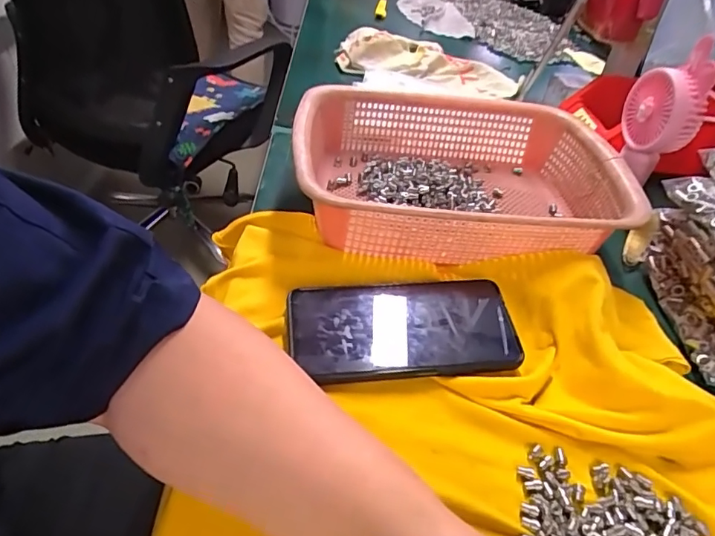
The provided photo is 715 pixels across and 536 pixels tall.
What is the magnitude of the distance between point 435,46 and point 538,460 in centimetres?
71.5

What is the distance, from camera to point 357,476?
0.213 m

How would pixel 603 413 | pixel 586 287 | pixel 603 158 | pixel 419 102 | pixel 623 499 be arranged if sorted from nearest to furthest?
pixel 623 499, pixel 603 413, pixel 586 287, pixel 603 158, pixel 419 102

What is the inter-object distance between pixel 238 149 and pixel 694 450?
113.0 cm

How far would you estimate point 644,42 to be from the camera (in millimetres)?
622

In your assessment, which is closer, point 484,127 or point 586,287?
point 586,287

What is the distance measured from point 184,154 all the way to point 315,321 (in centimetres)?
85.3

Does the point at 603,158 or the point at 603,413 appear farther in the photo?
the point at 603,158

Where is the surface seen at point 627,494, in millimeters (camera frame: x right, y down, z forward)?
(161, 135, 298)

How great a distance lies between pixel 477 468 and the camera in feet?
1.009

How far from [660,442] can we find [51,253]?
0.366 m

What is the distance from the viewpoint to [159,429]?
0.245 meters

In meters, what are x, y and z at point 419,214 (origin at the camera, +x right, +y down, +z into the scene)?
(0.046, -0.039, 0.369)

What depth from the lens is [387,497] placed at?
20.8 cm

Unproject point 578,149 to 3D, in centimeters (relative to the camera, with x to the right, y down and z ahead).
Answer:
(22.2, -11.9, 50.3)

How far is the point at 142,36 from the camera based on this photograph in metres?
0.938

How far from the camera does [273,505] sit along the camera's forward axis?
0.741 ft

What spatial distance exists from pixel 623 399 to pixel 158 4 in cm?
91.6

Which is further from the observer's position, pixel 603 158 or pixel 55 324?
pixel 603 158

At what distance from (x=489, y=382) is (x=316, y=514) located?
0.537 feet

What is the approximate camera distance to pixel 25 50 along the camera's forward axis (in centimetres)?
106.5

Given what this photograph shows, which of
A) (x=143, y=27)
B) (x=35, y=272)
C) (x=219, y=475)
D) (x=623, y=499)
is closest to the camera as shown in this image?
(x=35, y=272)

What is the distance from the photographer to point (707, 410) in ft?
1.056
